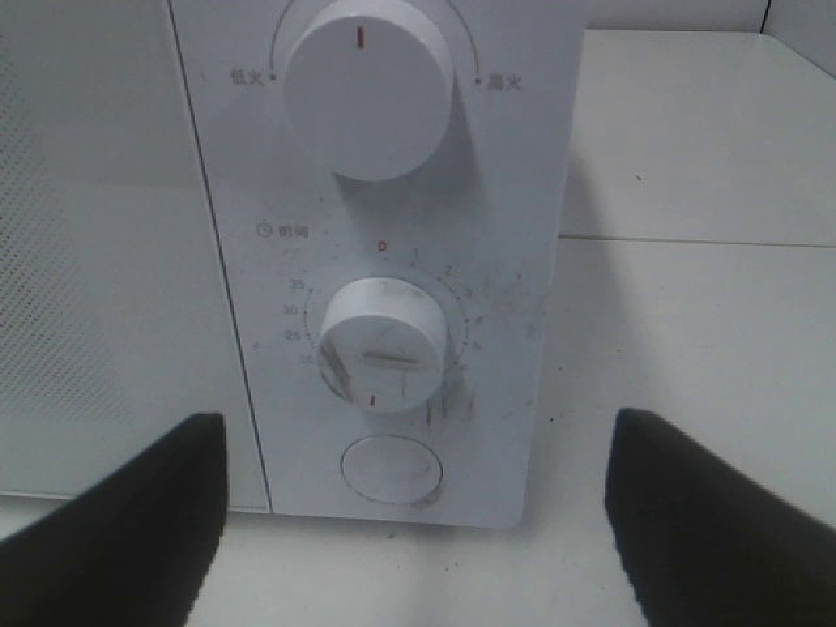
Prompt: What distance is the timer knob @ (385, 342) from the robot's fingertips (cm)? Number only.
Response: 5.8

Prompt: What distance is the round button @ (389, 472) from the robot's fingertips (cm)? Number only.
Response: 11.3

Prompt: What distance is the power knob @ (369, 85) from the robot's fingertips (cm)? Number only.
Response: 7.6

